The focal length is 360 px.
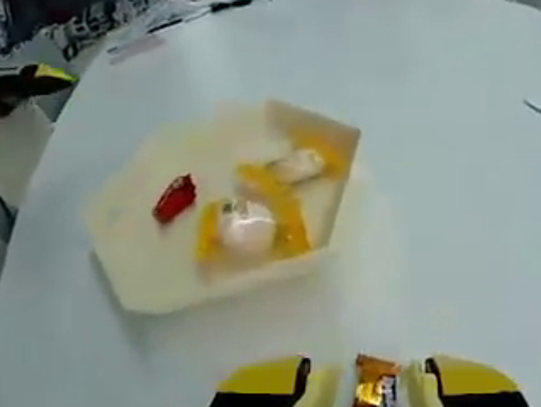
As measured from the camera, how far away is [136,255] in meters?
0.25

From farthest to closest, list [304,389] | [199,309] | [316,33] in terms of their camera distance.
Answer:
1. [316,33]
2. [199,309]
3. [304,389]

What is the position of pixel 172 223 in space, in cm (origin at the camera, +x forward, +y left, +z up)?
(26.5, 7.5, -1.4)

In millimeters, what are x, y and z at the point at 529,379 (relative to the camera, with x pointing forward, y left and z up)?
(122, -117, -87)

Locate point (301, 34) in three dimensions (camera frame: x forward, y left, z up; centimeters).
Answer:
(61.8, -4.2, 31.3)

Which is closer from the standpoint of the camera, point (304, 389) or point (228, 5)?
point (304, 389)

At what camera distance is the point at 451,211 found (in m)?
0.22

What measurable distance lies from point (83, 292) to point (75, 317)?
0.073 feet

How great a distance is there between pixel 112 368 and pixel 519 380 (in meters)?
0.22

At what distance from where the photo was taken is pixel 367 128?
0.32m

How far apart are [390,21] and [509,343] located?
0.66m

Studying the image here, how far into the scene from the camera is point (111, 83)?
655 mm

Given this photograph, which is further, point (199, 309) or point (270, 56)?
point (270, 56)

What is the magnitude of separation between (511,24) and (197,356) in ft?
2.61

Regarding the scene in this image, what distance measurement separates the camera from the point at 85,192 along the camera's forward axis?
34.8 cm

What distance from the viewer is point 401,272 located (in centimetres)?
19.2

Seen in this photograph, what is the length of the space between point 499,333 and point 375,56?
1.398 feet

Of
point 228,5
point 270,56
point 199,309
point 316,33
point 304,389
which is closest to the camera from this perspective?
point 304,389

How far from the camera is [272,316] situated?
0.19 meters

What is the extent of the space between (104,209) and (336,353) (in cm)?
20.8

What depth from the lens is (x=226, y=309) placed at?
203mm

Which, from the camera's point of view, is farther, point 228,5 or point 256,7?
point 228,5

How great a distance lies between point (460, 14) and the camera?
2.095 ft
